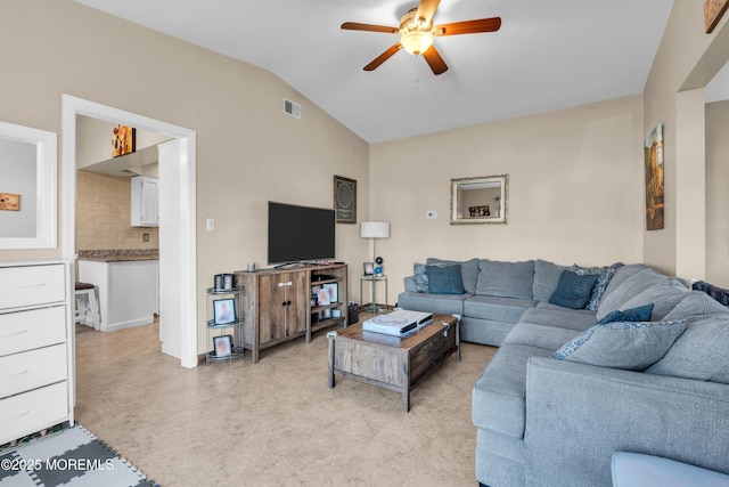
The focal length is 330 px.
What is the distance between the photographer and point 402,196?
5.28 m

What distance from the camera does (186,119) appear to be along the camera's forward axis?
3014 millimetres

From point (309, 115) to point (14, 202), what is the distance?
3.01 metres

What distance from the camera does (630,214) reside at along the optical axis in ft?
12.3

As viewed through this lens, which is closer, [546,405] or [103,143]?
[546,405]

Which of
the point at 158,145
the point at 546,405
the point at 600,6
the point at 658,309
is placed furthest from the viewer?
the point at 158,145

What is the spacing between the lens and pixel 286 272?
3469 mm

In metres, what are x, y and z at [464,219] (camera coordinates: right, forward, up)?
(1.41, 4.73, 0.34)

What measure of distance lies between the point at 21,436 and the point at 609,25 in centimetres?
486

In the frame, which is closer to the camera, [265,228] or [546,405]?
[546,405]

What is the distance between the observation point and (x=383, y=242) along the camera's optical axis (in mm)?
5461

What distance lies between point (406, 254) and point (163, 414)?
12.3 ft

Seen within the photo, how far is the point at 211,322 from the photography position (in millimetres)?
3107

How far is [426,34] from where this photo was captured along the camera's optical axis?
2271mm

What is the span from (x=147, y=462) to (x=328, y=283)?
2.55m

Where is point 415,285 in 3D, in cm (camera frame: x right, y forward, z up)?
(65, 431, -54)

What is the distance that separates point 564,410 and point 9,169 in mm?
3250

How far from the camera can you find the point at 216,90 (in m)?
3.24

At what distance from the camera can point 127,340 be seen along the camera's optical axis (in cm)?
378

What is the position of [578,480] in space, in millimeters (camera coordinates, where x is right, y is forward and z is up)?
(780, 1222, -865)

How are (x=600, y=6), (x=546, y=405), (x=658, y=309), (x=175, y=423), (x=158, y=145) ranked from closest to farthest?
(x=546, y=405) < (x=658, y=309) < (x=175, y=423) < (x=600, y=6) < (x=158, y=145)

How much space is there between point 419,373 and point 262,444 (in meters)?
1.12
